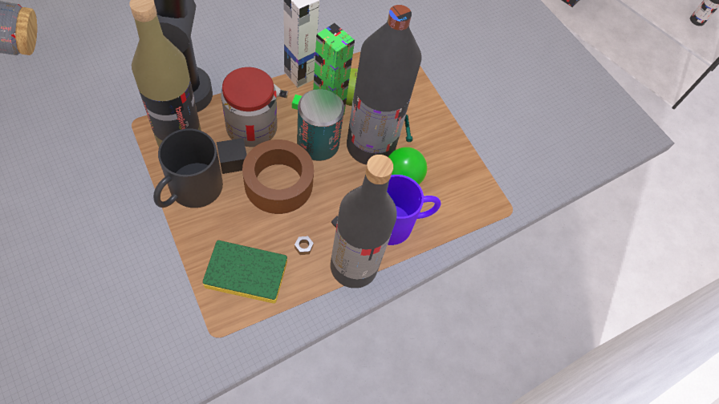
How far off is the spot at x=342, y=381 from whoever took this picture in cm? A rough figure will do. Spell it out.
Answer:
One hundred fifty-seven centimetres
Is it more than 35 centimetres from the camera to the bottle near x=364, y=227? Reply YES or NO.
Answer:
YES
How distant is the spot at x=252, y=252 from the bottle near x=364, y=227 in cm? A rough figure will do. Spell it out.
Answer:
Twenty-four centimetres
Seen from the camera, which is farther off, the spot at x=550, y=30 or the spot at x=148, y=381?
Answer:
The spot at x=550, y=30
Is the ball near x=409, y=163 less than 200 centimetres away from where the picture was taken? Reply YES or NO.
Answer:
YES
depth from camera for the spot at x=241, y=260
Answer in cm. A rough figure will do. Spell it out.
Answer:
Ninety centimetres
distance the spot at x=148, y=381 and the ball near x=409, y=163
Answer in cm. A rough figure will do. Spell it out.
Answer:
Fifty-one centimetres
